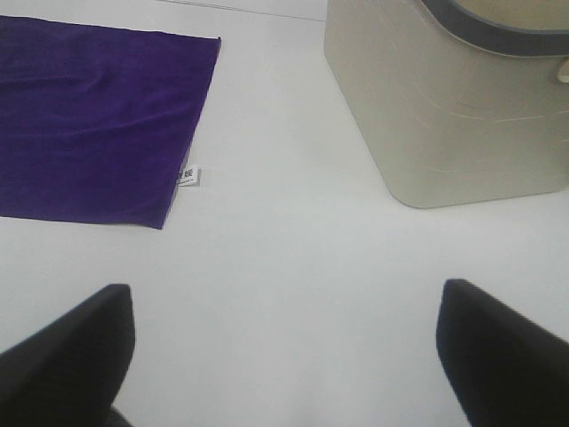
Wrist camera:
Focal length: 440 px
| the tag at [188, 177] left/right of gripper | Left. |
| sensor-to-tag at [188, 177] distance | 434 mm. |
